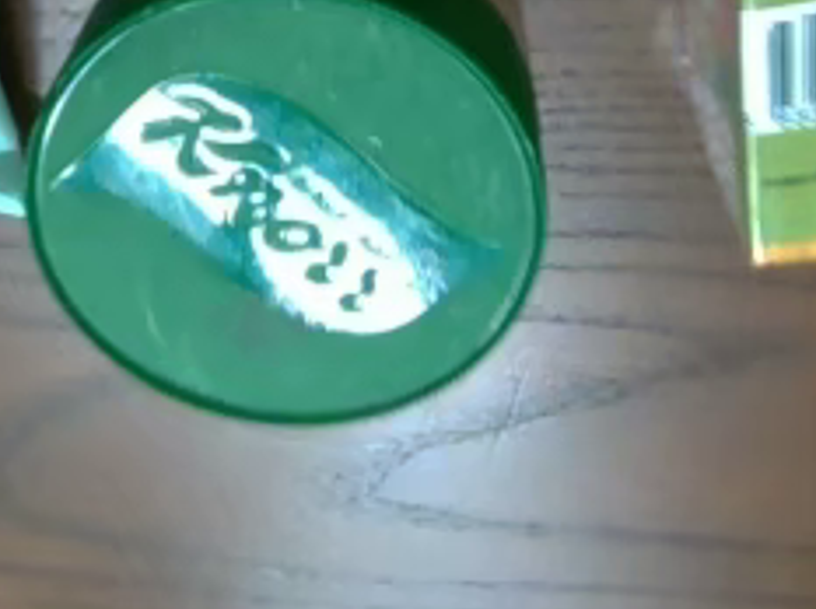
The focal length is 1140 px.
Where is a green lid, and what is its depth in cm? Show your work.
Location: (285, 187)
Endpoints: (31, 201), (535, 138)
Span in the image = √((535 − 31)² + (201 − 138)²) = 508 px
Real span ≈ 6.1 cm
Depth = focal length × real span ÷ span in the image = 1140 × 6.1 ÷ 508 = 13.7 cm
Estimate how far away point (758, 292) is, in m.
0.241
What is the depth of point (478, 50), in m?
0.131
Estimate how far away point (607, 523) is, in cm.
28.0
